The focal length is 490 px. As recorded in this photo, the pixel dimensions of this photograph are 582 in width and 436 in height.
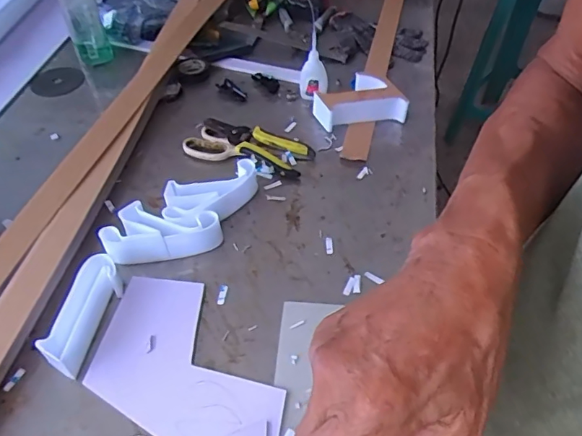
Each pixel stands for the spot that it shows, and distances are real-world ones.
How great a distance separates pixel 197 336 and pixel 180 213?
0.157 m

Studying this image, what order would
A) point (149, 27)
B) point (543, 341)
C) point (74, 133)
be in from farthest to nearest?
1. point (149, 27)
2. point (74, 133)
3. point (543, 341)

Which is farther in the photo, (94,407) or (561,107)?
(94,407)

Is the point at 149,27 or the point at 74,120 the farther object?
the point at 149,27

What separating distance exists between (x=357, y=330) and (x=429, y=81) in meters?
0.761

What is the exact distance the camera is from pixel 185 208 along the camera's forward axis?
2.005ft

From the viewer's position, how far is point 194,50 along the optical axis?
0.888m

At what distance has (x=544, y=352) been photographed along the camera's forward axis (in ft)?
0.830

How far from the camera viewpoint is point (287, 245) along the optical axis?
0.617m

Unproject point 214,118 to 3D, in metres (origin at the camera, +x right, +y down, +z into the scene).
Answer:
(-0.118, -0.153, 0.764)

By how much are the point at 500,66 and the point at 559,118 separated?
1793mm

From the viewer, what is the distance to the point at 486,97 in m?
2.013

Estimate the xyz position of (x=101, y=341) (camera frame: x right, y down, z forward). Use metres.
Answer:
(-0.203, 0.133, 0.530)

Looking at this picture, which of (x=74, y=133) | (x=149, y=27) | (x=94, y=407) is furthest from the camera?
(x=149, y=27)

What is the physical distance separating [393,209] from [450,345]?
46.0cm

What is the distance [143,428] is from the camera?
46.3 centimetres

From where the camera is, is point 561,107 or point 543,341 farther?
point 561,107

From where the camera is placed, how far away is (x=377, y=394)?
19.2 centimetres

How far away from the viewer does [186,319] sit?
21.39 inches

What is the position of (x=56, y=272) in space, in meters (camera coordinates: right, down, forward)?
(-0.274, 0.064, 0.579)

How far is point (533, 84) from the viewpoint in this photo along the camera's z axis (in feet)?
1.129

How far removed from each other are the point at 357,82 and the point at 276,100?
137mm

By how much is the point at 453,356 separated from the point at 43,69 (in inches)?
36.02
